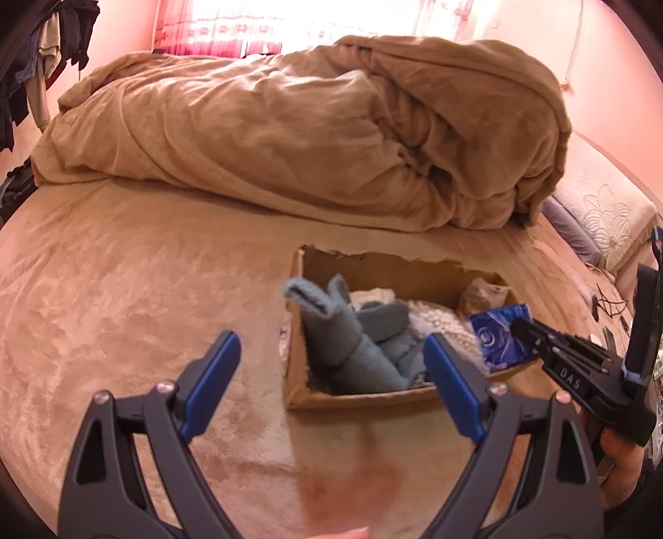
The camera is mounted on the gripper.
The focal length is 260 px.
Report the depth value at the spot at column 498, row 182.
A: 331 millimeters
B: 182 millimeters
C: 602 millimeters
A

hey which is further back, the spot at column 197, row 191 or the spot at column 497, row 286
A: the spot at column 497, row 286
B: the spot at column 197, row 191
B

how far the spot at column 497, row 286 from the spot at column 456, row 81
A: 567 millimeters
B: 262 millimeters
B

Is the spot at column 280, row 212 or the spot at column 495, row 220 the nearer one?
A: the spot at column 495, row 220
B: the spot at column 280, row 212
B

